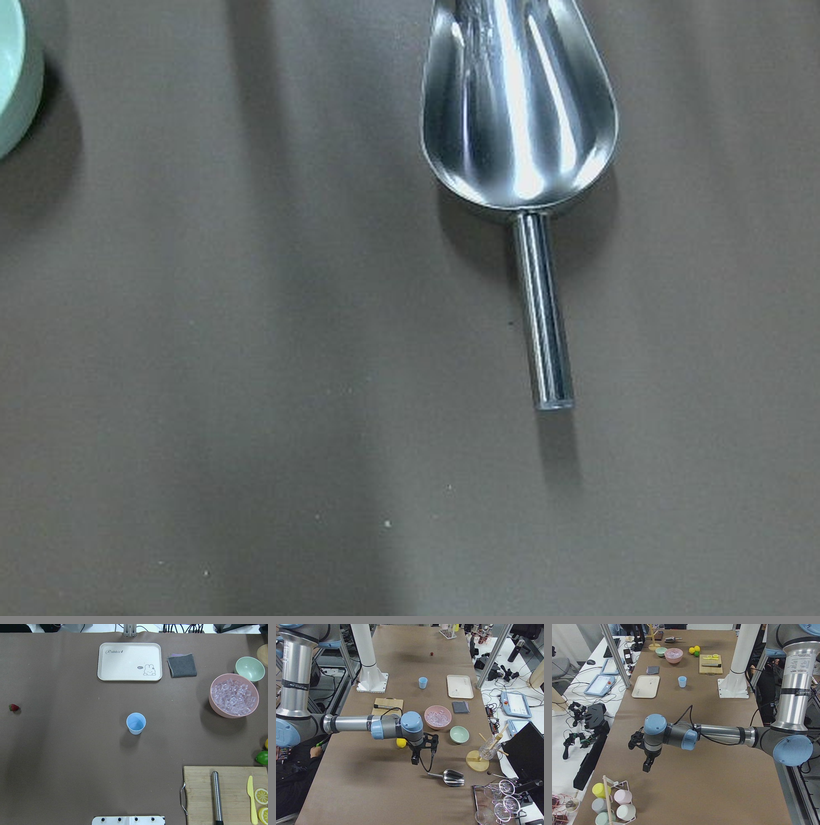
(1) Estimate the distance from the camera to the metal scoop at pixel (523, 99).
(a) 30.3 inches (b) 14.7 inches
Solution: b
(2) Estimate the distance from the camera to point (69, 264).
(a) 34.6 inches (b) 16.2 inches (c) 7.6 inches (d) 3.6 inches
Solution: b
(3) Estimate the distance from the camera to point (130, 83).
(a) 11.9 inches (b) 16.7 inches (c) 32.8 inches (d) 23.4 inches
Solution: b
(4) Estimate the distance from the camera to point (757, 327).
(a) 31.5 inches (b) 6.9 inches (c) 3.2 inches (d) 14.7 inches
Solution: d
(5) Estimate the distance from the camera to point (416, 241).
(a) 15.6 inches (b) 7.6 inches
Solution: a
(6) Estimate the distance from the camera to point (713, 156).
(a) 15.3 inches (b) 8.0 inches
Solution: a
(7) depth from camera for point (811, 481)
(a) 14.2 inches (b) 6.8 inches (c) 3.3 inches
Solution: a
